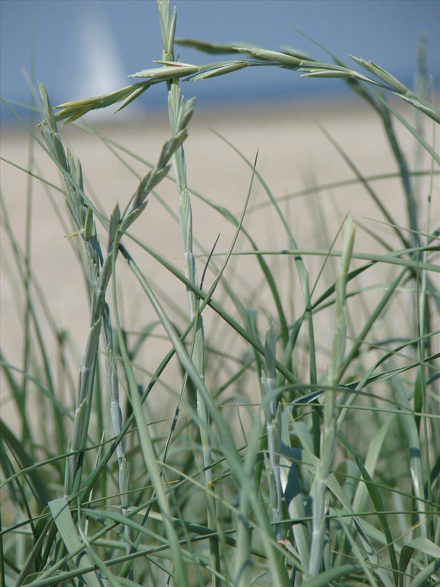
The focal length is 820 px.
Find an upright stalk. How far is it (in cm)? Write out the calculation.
Pixel: (329, 409)
Edge pixels: (314, 573), (350, 215)
Apparent size = sqrt((350 - 314)**2 + (573 - 215)**2) = 360 px
Real size ~ 22.0 cm
Depth = focal length * real size / apparent size = 820 * 22.0 / 360 = 50.1 cm
